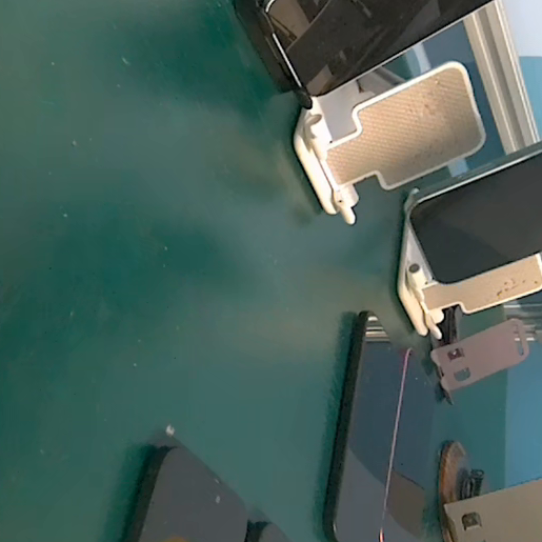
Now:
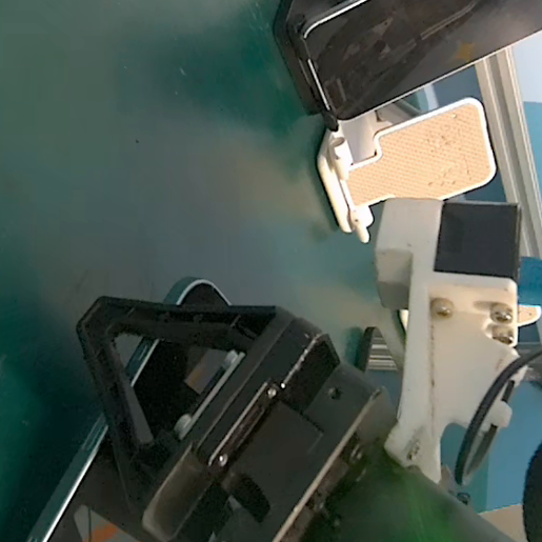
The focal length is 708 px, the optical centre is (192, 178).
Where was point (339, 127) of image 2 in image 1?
[314, 104]
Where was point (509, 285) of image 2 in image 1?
moved
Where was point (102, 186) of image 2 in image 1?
[33, 198]
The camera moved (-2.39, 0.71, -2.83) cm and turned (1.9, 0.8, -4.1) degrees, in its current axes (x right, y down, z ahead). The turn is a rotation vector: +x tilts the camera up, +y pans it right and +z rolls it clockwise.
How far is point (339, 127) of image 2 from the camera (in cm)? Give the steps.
In image 1: (314, 104)
Lens distortion: small
Corrected for the turn = (314, 104) rotated by (-1.9, -0.8, 4.1) degrees = (308, 136)
Parallax in x = 308 − 339 = -31 px
Pixels from centre = 308 − 192 = 116 px
Depth = (focal length × move right − pixels from centre × move ahead) / parallax = (708 × (-2.39) − 116 × (-2.83)) / (-31) = (-1692.12 − (-328.28)) / (-31) = -1363.84 / (-31) = 44.0 cm
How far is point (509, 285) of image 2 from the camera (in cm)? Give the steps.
In image 1: it moved, so can't triangulate
Estimated depth ≈ 21.8 cm
